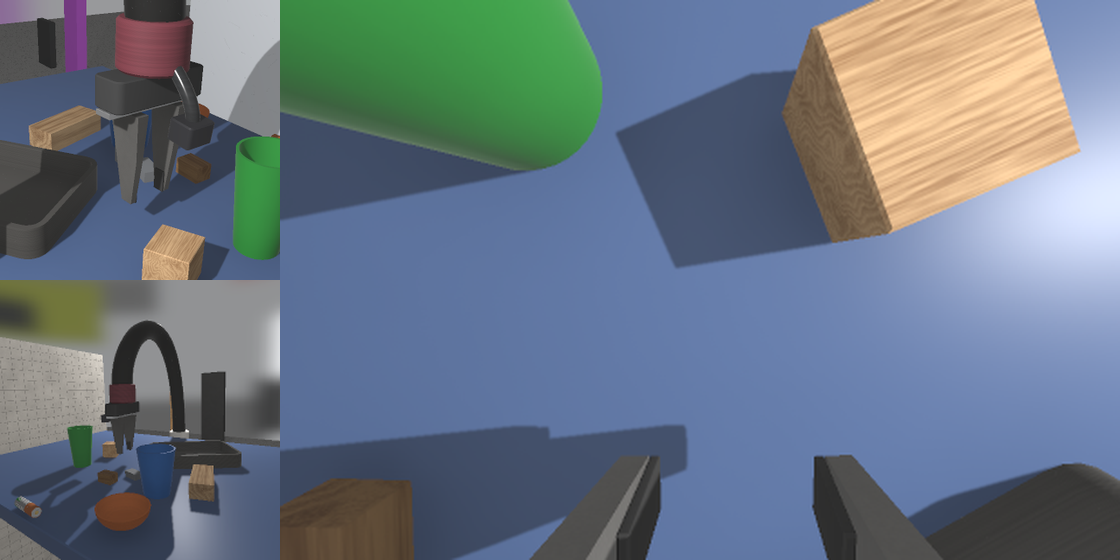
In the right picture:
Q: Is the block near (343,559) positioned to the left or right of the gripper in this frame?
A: Left, as far as I can tell.
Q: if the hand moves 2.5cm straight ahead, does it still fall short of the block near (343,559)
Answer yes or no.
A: no
